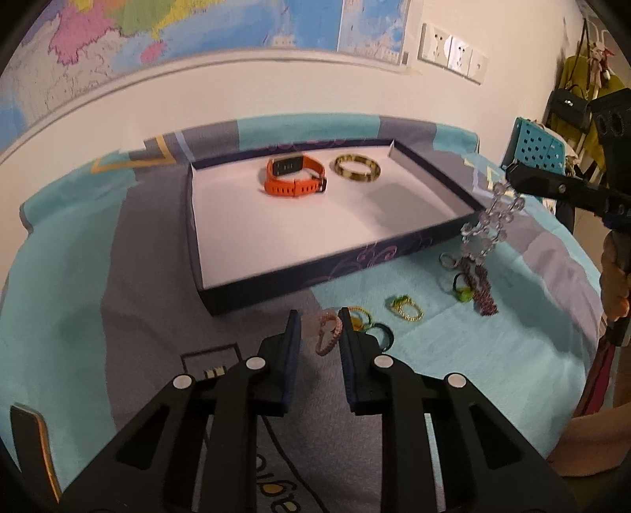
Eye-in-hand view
Camera-to-surface at (367, 253) range?

Its depth is about 6.9 inches.

I'm trying to figure out if the surface at (264, 223) or the surface at (317, 388) is closer to the camera. Which?

Pretty sure it's the surface at (317, 388).

Which one is more in the foreground, the surface at (377, 57) or the surface at (161, 430)?

That would be the surface at (161, 430).

I'd like the distance from the camera to the surface at (398, 318).

6.5 inches.

Report the depth value at the surface at (399, 330).

The depth is 6.2 inches.

What's the as-the-crow-flies distance from the surface at (377, 57) to the surface at (161, 430)?

About 19.7 inches.

